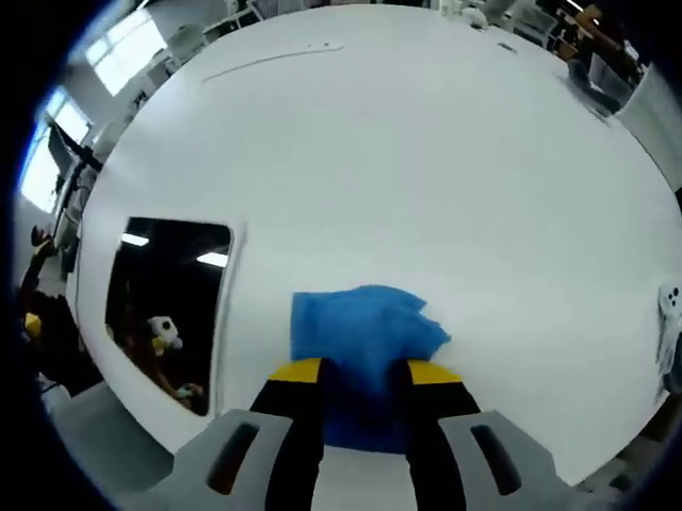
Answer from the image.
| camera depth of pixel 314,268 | 0.144 m |
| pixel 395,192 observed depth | 0.154 m |
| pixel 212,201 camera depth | 0.169 m |
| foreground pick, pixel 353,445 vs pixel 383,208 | Pixel 353,445 |
